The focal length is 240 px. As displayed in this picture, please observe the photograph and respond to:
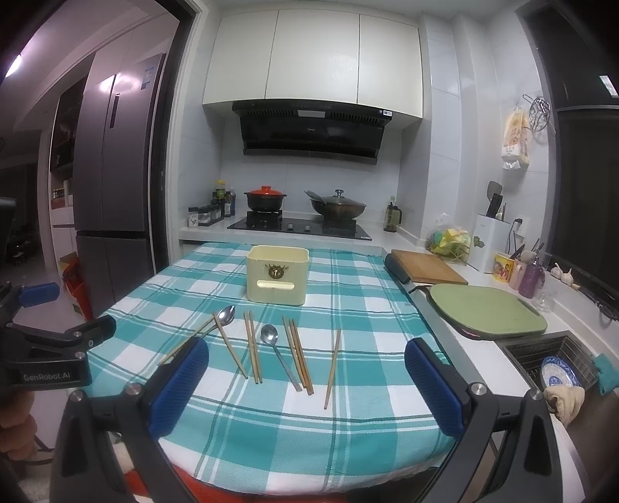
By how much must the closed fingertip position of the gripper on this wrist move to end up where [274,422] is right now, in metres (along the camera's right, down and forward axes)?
(-0.045, 0.184, 0.156)

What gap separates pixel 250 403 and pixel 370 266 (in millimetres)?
757

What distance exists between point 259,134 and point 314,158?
396 millimetres

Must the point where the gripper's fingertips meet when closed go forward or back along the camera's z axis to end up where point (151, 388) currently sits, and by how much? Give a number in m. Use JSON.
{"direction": "back", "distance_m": 0.064}

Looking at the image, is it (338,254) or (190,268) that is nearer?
(190,268)

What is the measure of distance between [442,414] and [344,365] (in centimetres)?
37.5

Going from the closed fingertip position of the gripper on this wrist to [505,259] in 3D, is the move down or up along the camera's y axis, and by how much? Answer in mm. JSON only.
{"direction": "up", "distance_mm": 72}

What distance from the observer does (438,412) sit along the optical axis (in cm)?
7.2

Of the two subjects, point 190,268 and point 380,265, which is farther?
point 380,265

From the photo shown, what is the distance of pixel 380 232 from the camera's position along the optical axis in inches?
55.11

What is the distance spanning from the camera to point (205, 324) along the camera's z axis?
1.633ft

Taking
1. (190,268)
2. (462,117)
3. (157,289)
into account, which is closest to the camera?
(157,289)

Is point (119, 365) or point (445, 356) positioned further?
point (445, 356)

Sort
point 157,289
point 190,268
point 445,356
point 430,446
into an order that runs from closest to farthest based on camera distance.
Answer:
point 430,446 < point 445,356 < point 157,289 < point 190,268

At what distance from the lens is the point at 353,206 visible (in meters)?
1.20

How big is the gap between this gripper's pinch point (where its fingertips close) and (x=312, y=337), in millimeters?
385

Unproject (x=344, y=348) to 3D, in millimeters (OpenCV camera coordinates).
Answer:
(81, 166, 468)

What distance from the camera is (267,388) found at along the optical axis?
0.35m

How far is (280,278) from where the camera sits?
0.59m

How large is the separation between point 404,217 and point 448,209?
1.051 feet

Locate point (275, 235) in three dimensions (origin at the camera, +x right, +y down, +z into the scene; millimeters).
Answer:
(-140, -153, 1105)

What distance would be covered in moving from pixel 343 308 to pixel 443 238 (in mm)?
649

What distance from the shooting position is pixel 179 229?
1085 mm

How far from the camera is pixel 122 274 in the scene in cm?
114.2

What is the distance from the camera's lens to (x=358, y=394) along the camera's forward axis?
13.67 inches

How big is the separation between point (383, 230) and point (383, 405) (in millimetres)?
1299

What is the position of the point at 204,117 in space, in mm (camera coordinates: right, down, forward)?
(-594, -884, 1108)
